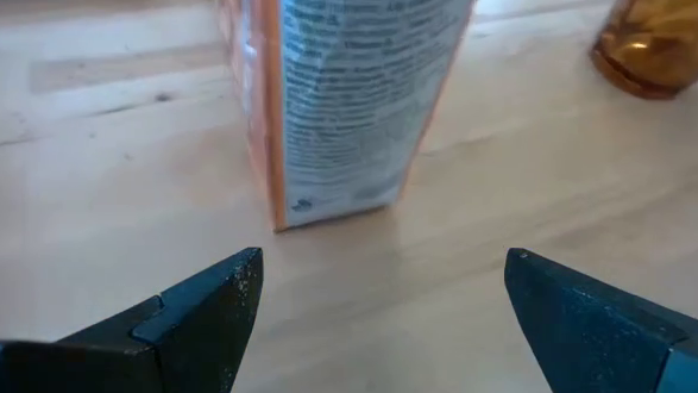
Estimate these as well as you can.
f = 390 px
the spot at pixel (61,249) depth from viewpoint - 169 millimeters
the spot at pixel (362,105) depth from viewpoint - 113 millimeters
the spot at pixel (111,74) depth from viewpoint - 219 millimeters
the spot at pixel (495,8) depth from viewpoint - 280 millimeters
